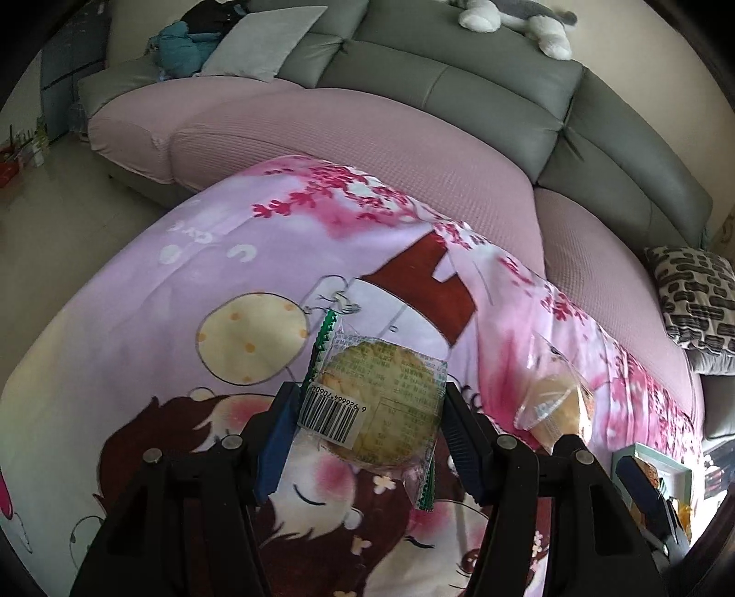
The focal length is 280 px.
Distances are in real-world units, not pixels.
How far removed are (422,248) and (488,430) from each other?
0.192 meters

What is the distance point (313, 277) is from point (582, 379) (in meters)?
0.216

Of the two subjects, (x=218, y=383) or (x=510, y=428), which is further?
(x=510, y=428)

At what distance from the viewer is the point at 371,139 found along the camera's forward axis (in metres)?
0.408

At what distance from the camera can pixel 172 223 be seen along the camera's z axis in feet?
0.620

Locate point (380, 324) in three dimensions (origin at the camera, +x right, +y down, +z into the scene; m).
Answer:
(0.009, 0.006, 0.182)

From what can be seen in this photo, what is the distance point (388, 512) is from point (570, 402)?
0.133 meters

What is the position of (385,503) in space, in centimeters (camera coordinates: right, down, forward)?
(1.1, 10.4, 13.2)

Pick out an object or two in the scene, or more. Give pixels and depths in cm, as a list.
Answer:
- round biscuit packet (378, 406): 10.0 cm
- cartoon-print pink sheet (183, 285): 16.2 cm

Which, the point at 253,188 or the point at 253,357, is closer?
the point at 253,357

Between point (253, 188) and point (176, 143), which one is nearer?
point (253, 188)

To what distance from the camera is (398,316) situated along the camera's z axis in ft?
0.617

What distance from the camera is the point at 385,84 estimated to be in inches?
24.99

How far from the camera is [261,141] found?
372 mm

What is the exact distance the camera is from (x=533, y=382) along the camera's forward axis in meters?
0.158

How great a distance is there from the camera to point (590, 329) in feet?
0.879

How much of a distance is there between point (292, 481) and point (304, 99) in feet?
2.242

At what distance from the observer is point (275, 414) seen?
87 mm
